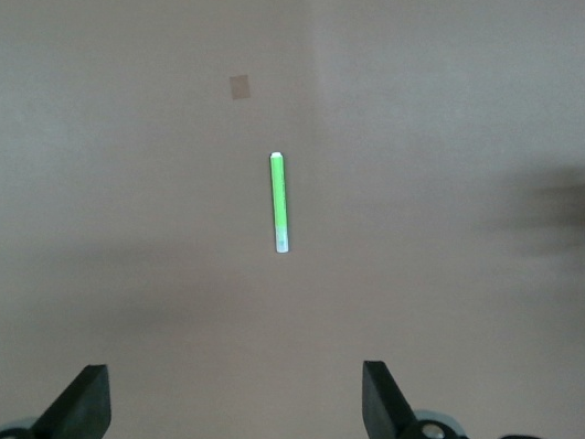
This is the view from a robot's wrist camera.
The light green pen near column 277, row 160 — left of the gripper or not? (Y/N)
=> N.
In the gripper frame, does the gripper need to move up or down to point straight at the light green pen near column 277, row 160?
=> Up.
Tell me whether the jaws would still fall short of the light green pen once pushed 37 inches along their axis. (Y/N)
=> N.
